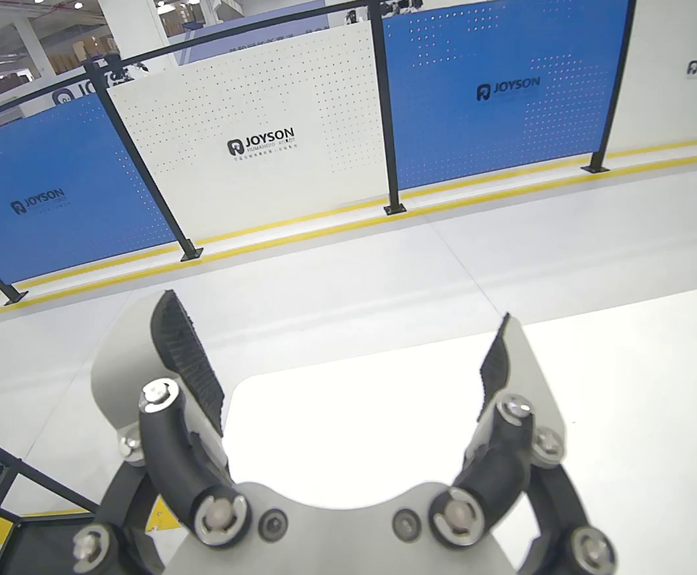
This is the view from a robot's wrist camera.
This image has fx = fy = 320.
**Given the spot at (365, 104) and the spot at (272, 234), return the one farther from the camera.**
the spot at (272, 234)

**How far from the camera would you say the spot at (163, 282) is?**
195 cm

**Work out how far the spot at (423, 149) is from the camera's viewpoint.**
194 cm

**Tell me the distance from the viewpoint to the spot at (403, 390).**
41 cm

